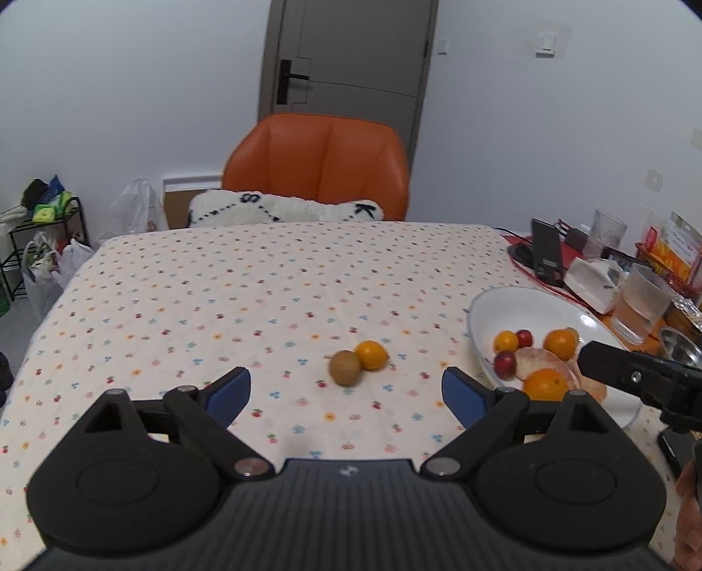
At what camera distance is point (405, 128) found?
166.2 cm

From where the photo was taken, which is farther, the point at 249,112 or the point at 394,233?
the point at 249,112

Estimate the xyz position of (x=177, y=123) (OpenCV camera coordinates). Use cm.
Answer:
(-84.0, -83.8, 129.2)

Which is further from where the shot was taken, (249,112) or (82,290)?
(249,112)

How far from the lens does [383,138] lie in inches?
29.40

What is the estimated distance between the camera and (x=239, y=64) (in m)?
1.230

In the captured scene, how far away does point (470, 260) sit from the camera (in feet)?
1.576

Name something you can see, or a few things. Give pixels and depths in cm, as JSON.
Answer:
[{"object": "kiwi", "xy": [345, 367], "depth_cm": 24.4}]

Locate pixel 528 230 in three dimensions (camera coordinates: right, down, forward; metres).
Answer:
(0.661, -0.234, 1.060)

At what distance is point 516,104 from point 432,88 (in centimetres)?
65.1

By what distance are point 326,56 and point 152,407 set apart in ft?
5.696

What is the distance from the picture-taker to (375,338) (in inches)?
11.93

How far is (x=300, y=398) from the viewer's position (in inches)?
9.27

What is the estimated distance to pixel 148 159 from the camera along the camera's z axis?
1.330 meters

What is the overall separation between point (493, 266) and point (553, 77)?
922mm

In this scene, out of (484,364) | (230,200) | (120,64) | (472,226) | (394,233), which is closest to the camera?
(484,364)

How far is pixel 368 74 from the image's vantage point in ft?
4.704

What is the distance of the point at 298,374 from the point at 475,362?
0.165m
